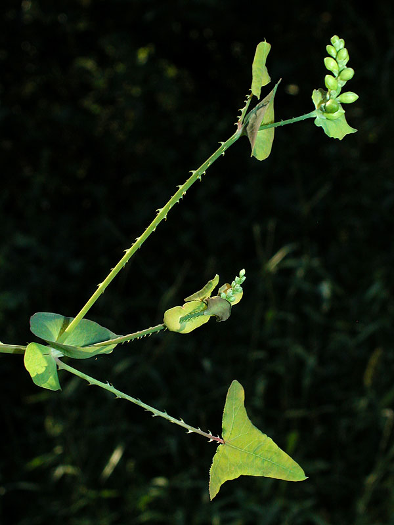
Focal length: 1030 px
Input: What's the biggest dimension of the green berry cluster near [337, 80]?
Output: 2.6 centimetres
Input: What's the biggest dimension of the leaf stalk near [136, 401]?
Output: 5.7 centimetres
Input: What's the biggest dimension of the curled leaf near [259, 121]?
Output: 2.5 centimetres
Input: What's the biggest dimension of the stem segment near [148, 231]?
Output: 8.0 centimetres
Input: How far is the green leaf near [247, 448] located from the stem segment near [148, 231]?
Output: 9.1 centimetres
